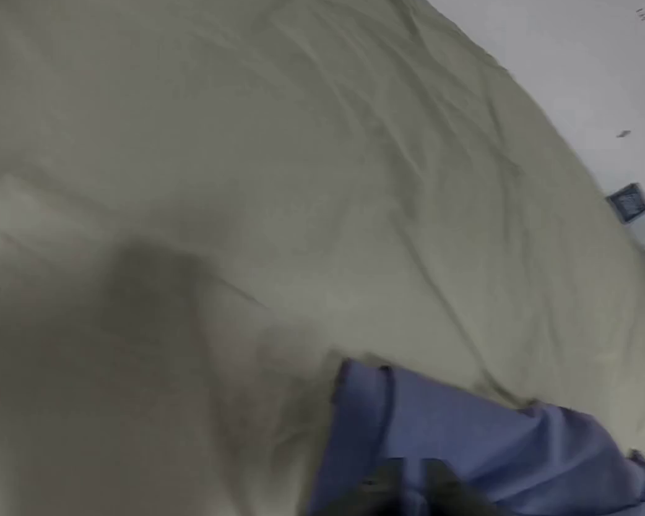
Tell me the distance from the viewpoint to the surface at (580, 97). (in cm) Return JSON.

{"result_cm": 85.6}

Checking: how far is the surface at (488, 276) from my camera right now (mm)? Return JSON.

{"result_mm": 288}

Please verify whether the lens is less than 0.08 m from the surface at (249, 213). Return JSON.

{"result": false}

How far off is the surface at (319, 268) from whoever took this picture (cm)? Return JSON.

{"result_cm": 19.4}

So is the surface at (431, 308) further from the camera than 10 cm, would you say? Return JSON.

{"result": true}

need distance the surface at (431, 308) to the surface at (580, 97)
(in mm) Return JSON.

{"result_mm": 1115}

